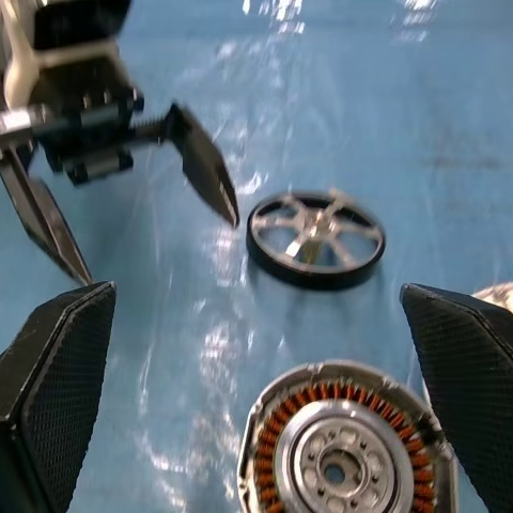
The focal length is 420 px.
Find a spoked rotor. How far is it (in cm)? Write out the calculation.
Location: (313, 239)
Endpoints: (247, 243), (385, 237)
Span in pixels = sqrt((385 - 247)^2 + (243 - 237)^2) = 138 px
Real span ≈ 8.7 cm
Distance = focal length * real span / span in pixels = 420 * 8.7 / 138 = 26.5 cm
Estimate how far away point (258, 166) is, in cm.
33.1
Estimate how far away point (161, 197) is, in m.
0.319
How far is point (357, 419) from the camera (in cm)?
19.4
